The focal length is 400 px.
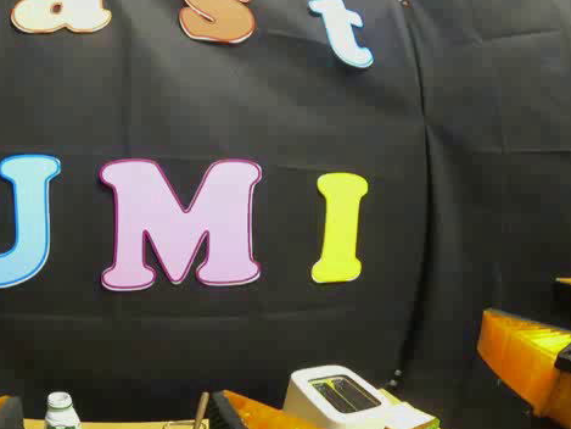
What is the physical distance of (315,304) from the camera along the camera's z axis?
3.153 feet

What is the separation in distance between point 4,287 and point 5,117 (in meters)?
0.424

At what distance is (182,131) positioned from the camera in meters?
0.827

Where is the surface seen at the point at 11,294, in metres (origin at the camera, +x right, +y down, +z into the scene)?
(-0.551, 0.197, 0.643)

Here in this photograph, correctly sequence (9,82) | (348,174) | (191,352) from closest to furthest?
(9,82) → (191,352) → (348,174)

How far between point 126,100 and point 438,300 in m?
1.038

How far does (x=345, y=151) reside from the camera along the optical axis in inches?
40.35

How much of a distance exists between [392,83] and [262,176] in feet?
1.941

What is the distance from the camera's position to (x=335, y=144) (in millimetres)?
1012

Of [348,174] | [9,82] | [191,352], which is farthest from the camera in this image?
[348,174]

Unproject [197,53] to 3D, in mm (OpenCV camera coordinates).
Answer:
(-178, -441, 857)

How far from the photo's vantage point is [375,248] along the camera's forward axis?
105.3cm

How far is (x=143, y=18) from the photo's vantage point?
0.797 m

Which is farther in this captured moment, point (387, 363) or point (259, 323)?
point (387, 363)

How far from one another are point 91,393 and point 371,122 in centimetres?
106.7

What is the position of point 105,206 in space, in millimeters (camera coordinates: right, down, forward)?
(-370, -20, 743)

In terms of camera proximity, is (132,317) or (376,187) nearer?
(132,317)

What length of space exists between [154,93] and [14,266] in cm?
53.4

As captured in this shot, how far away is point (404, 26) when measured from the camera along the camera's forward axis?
121.6cm

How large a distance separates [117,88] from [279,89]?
40.3 centimetres

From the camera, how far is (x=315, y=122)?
991mm

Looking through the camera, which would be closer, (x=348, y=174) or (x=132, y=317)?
(x=132, y=317)

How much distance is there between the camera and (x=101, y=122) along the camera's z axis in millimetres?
739
